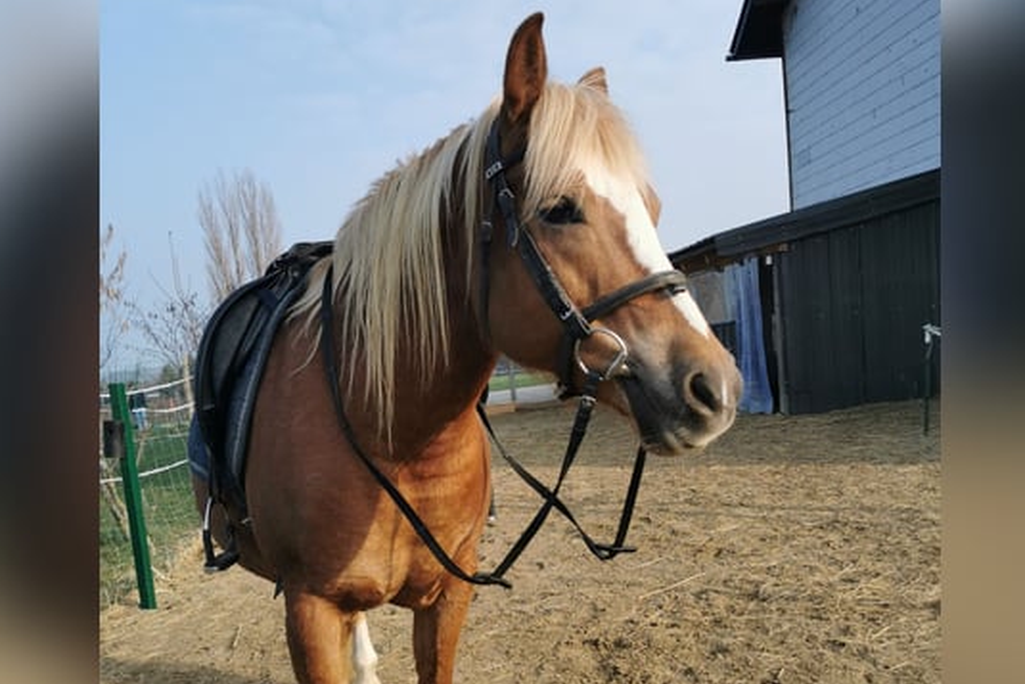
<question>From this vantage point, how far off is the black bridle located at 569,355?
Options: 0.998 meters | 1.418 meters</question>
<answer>1.418 meters</answer>
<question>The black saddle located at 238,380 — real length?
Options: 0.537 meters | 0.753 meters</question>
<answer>0.753 meters</answer>
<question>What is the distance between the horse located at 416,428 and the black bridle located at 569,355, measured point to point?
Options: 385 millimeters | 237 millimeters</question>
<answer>385 millimeters</answer>
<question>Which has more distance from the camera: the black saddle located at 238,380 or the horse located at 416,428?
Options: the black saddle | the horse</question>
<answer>the black saddle</answer>
